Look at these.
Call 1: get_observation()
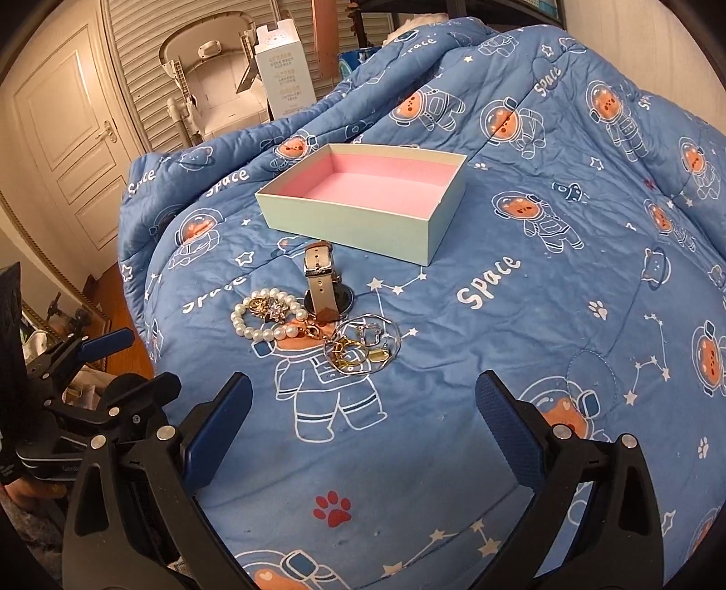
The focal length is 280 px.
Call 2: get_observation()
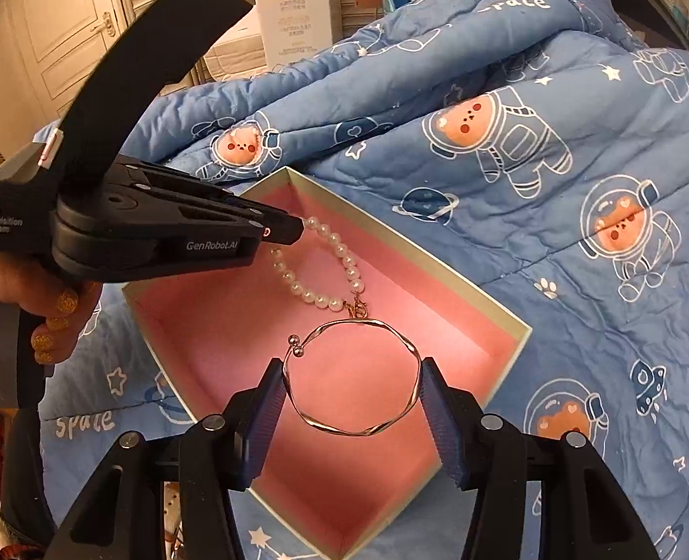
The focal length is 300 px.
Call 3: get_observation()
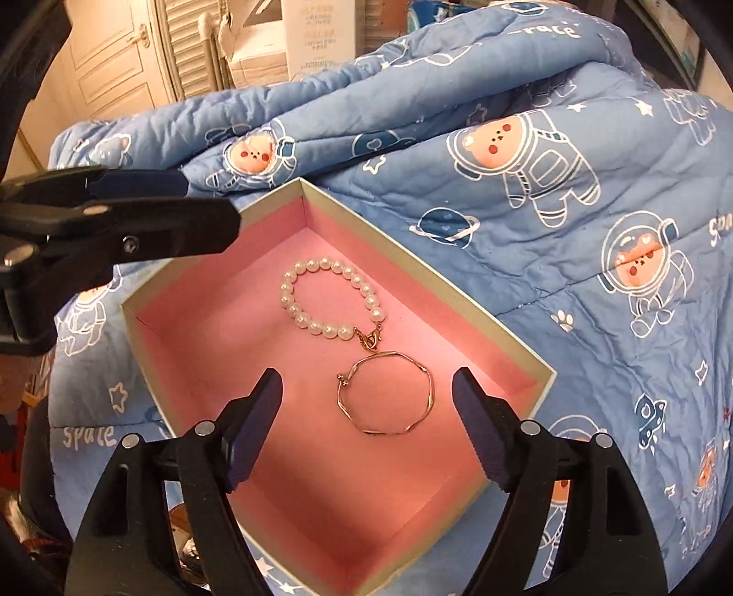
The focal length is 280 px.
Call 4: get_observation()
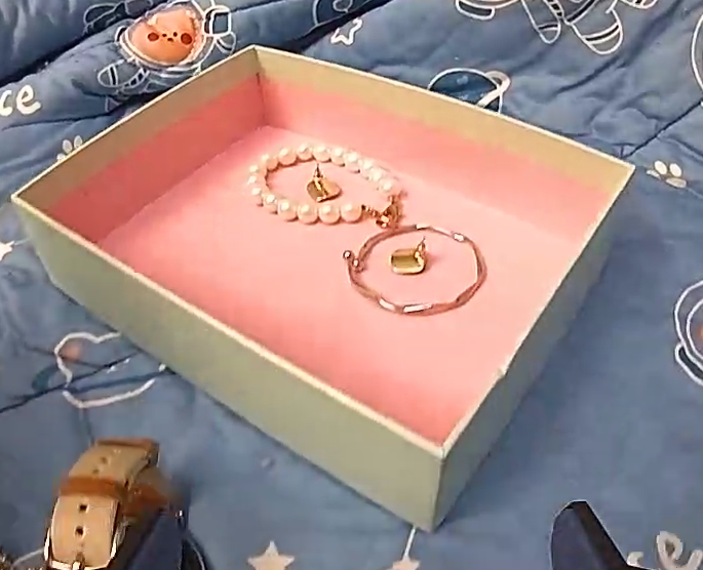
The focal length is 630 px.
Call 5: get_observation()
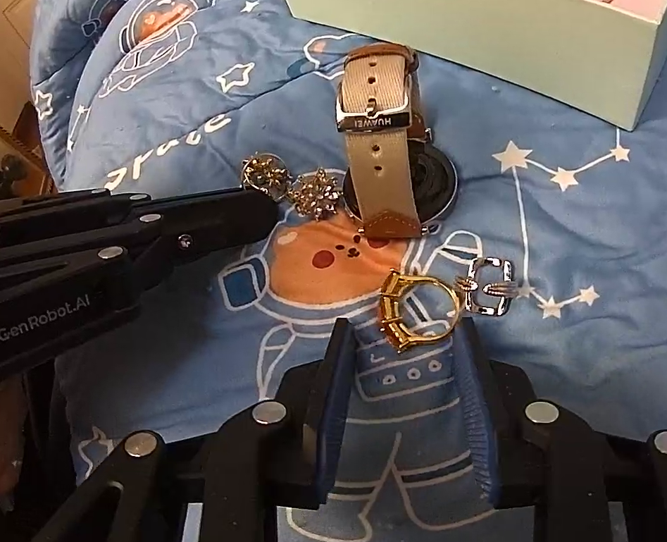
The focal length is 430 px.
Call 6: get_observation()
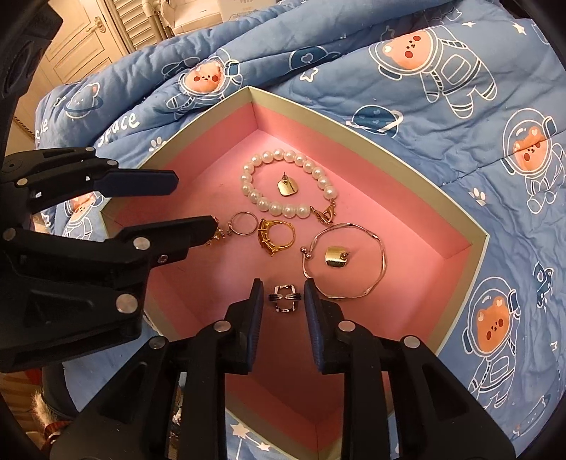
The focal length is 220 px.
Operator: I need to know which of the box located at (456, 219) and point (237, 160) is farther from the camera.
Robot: point (237, 160)
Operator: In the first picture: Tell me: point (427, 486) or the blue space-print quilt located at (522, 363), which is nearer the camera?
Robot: point (427, 486)
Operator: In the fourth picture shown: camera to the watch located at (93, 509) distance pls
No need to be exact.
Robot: approximately 13 centimetres
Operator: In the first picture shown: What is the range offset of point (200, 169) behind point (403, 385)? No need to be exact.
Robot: approximately 18 centimetres
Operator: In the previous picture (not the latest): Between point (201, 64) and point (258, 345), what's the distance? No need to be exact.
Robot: approximately 17 centimetres
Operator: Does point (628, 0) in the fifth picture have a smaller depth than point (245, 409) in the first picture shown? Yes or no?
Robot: no
